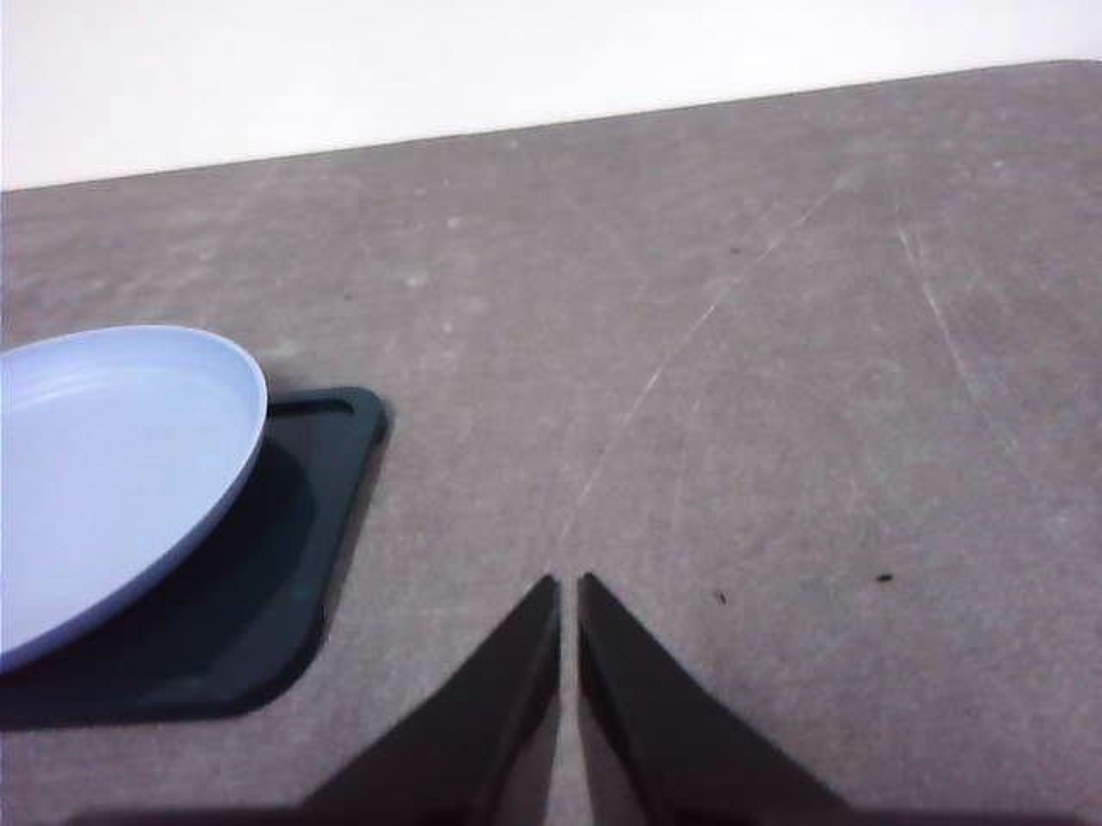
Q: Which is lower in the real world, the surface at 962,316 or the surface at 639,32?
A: surface at 962,316
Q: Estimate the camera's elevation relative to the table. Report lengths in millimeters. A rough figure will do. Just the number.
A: 203
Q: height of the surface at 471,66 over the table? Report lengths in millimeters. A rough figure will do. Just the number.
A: 54
